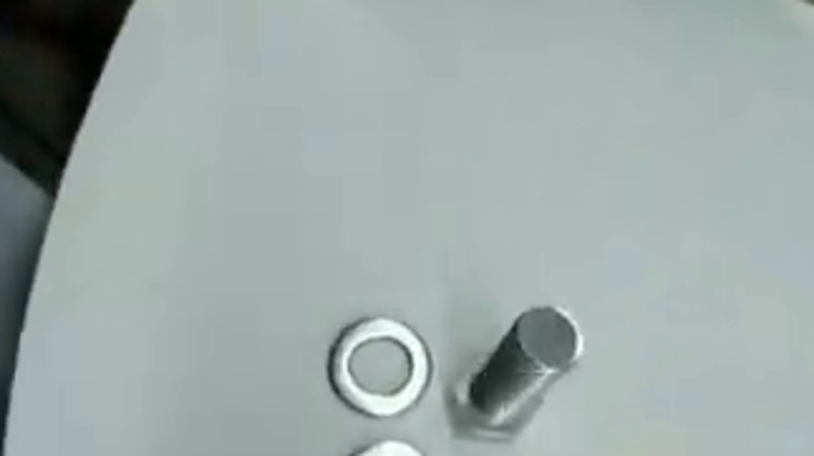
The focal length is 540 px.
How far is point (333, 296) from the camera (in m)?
0.20
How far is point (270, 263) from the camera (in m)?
0.21
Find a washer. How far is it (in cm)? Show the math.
Location: (371, 331)
Opposite edges: (331, 367), (429, 367)
Size in pixels = 429 - 331 = 98 px
Real size: about 3.5 cm
Depth = focal length * real size / size in pixels = 540 * 3.5 / 98 = 19.3 cm
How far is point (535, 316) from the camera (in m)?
0.12
